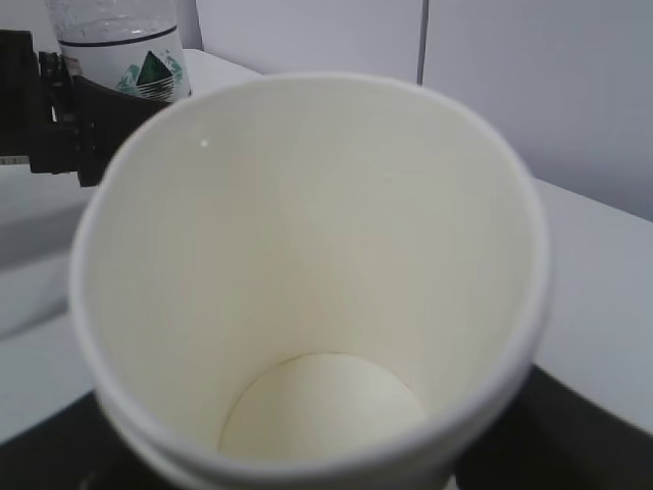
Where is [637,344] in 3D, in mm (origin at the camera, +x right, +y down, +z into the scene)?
(146, 56, 239)

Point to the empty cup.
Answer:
(306,265)

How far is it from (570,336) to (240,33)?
557 mm

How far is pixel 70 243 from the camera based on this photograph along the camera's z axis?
0.343 meters

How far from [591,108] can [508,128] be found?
66 mm

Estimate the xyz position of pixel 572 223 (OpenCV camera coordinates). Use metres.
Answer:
(0.157, -0.002, 0.325)

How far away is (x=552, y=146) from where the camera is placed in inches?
15.12

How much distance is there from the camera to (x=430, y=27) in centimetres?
41.5

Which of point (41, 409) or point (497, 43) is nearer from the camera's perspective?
point (41, 409)

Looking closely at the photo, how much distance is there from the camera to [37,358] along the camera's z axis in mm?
256

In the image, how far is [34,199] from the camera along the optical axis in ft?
1.307

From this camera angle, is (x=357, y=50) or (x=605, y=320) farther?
(x=357, y=50)

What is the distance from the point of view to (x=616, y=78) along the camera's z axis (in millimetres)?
331

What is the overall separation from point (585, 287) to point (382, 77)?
287mm

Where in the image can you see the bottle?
(122,40)

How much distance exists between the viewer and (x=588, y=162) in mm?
369

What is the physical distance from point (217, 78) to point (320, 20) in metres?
0.182

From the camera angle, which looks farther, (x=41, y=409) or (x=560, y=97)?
(x=560, y=97)

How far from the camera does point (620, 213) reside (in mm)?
329
